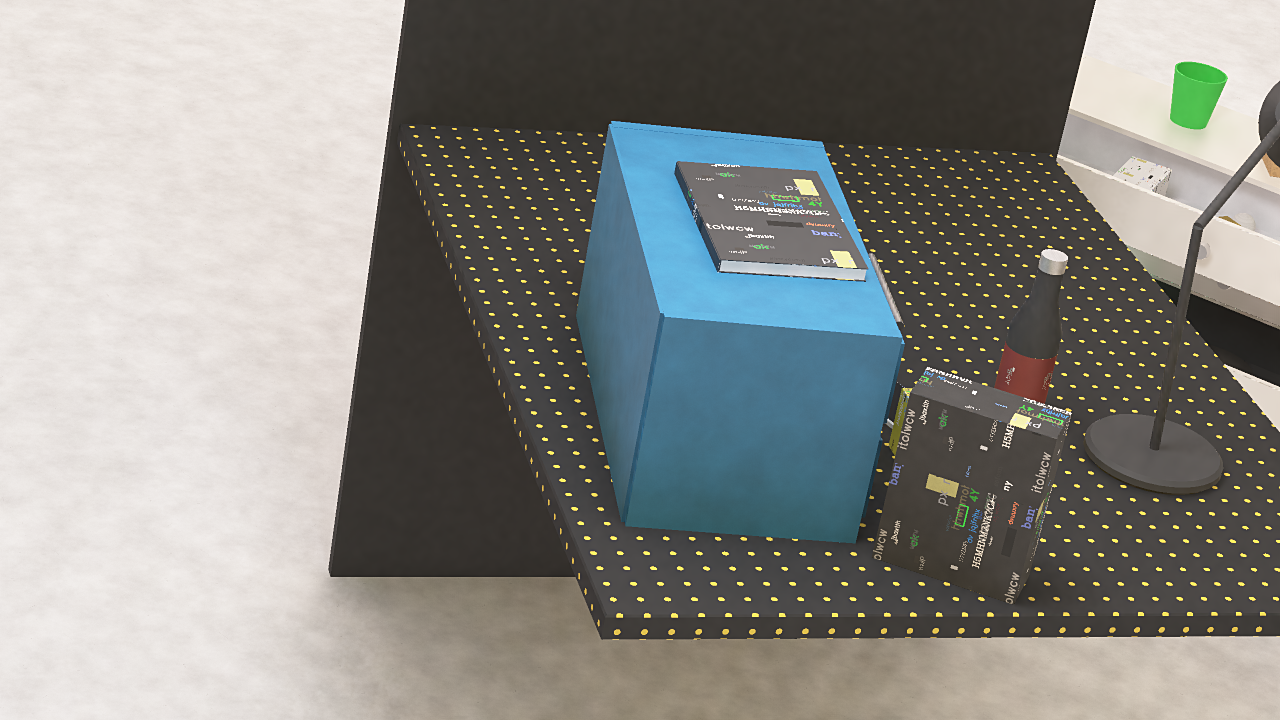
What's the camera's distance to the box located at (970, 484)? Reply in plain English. Relative to the camera, the box located at (970, 484) sits at a depth of 10.3 feet.
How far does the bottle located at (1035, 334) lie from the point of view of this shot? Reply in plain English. From where the picture was taken, the bottle located at (1035, 334) is about 11.2 feet away.
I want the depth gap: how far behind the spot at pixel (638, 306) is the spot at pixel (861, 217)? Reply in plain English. Measured from the camera, the spot at pixel (861, 217) sits behind the spot at pixel (638, 306) by 2.5 feet.
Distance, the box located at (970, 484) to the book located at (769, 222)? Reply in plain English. Taking depth into account, the box located at (970, 484) and the book located at (769, 222) are 1.2 feet apart.
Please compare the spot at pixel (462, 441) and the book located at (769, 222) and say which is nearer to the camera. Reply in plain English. Comparing how far the spot at pixel (462, 441) and the book located at (769, 222) are from the camera, the nearer is the book located at (769, 222).
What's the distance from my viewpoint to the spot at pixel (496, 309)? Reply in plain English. Looking through the camera, the spot at pixel (496, 309) is about 11.7 feet away.
